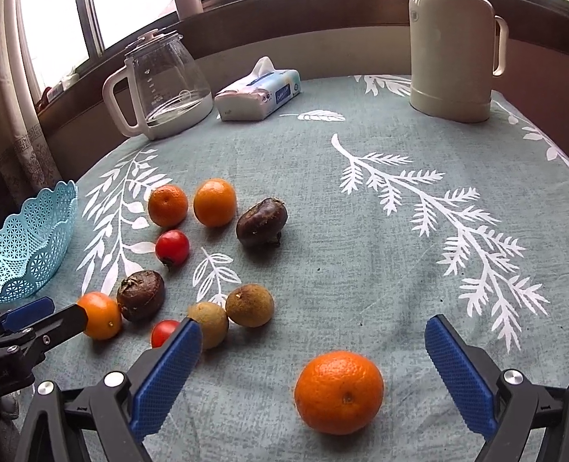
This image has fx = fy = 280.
true distance the point at [518, 298] to the smooth orange fruit seen at [99, 316]: 28.5 cm
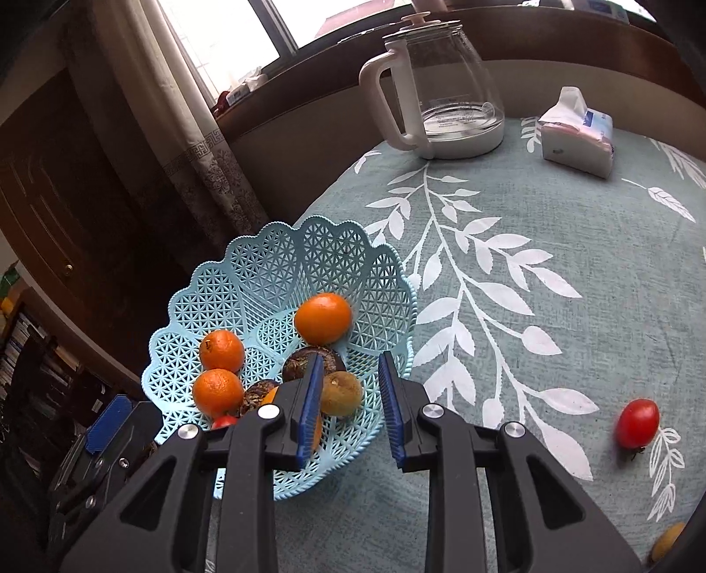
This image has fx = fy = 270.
true distance the pale blue lattice plastic basket seen at [283, 260] to the point at [444, 356]: 16.3 cm
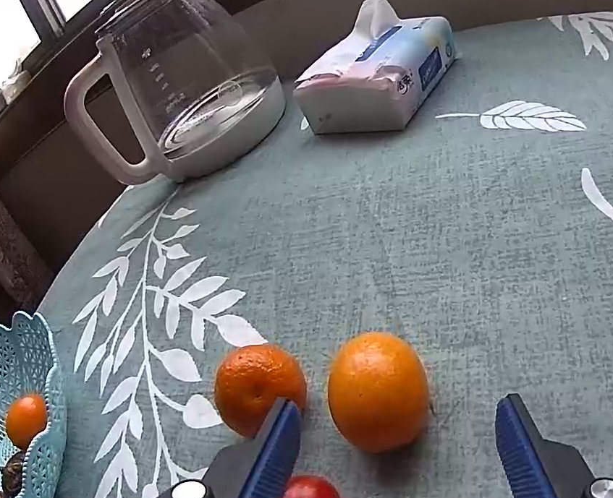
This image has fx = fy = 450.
true distance the leaf-print cloth seen at [546, 262] to the point at [354, 389]: 10.6 cm
